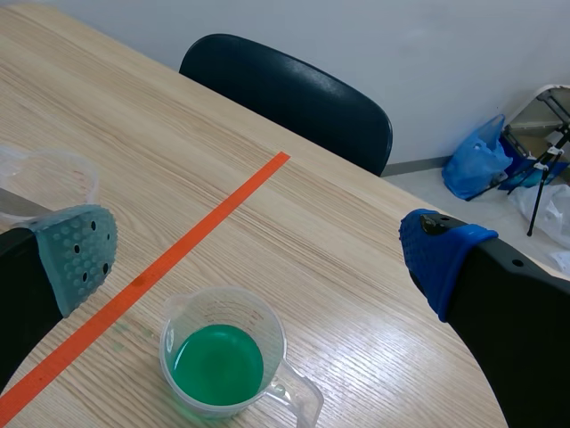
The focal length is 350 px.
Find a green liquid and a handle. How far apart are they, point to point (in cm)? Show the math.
Green liquid: at (218, 363), depth ≈ 30.8 cm
Handle: at (289, 388), depth ≈ 33.1 cm
Offset in the image plane ≈ 7.2 cm
Depth offset = 33.1 - 30.8 = 2.3 cm
Distance = sqrt(offset in the image plane^2 + depth offset^2) = sqrt(7.2^2 + 2.3^2) = 7.6 cm
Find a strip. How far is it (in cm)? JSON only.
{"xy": [24, 391], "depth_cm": 28.2}
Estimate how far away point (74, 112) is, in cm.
52.5
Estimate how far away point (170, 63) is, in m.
0.93
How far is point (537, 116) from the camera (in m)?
1.82
